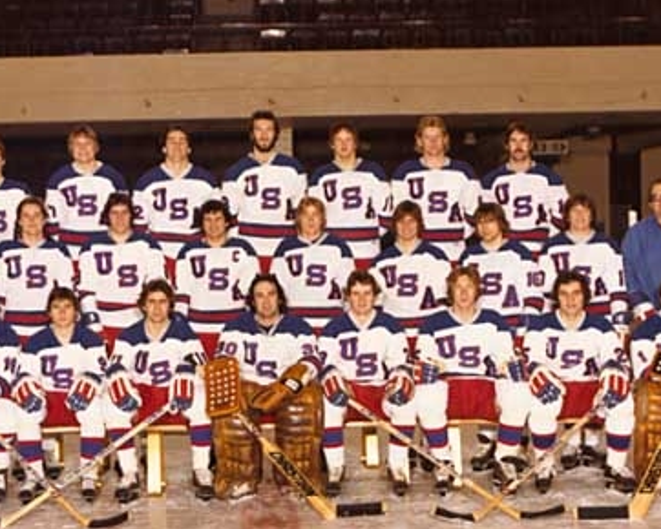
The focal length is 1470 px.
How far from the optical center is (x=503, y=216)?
5.77 metres

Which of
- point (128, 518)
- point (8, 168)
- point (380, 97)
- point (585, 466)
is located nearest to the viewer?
point (128, 518)

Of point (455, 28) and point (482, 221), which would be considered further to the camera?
point (455, 28)

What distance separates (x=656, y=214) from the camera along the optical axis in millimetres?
5912

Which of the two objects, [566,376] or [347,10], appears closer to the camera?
[566,376]

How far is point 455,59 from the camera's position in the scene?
46.7 ft

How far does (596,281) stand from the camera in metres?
5.83

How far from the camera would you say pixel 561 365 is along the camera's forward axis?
546 centimetres

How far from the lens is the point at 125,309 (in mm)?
5852

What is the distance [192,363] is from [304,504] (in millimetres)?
642

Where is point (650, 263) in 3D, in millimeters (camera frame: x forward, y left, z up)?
(5901, -1271, 3)

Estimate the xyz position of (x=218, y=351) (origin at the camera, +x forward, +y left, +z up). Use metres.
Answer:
(5.62, 0.43, -0.33)

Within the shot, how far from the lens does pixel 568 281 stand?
5.46 meters

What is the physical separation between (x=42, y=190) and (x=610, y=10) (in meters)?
6.64

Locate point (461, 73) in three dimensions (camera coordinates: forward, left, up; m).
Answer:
(14.22, -1.25, 1.83)

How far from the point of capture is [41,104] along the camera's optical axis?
14020 mm

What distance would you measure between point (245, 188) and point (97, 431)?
1299mm

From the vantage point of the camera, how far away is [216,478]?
17.5ft

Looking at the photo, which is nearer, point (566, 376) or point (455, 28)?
point (566, 376)

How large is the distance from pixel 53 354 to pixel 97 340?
0.56ft

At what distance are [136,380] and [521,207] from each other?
1772 mm

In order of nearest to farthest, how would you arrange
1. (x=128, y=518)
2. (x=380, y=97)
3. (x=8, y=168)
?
(x=128, y=518), (x=380, y=97), (x=8, y=168)

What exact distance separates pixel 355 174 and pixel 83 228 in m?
1.14
